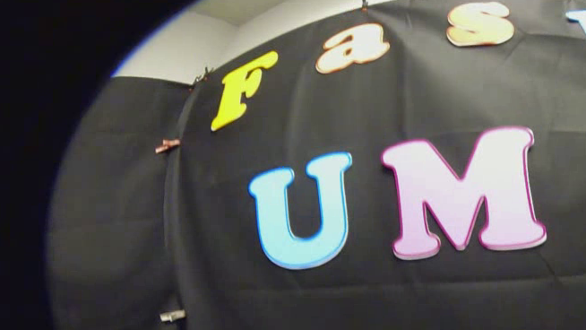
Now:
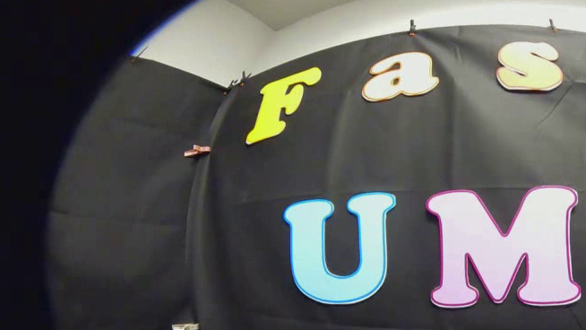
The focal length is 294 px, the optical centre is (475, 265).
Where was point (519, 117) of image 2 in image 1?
[471, 70]
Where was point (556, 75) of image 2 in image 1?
[508, 29]
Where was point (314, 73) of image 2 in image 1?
[271, 56]
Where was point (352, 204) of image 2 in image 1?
[311, 167]
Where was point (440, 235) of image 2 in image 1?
[396, 186]
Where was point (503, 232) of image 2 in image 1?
[458, 176]
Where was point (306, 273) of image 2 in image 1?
[274, 241]
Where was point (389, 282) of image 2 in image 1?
[351, 238]
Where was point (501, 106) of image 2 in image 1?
[452, 61]
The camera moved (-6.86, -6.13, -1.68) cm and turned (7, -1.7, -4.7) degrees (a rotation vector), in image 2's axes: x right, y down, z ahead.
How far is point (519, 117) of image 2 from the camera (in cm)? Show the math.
Same point in image 1: (471, 70)
Lens distortion: too large to triangulate
Depth ≈ 69.4 cm
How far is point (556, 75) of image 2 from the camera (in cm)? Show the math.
Same point in image 1: (508, 29)
Lens distortion: too large to triangulate
Depth ≈ 68.4 cm
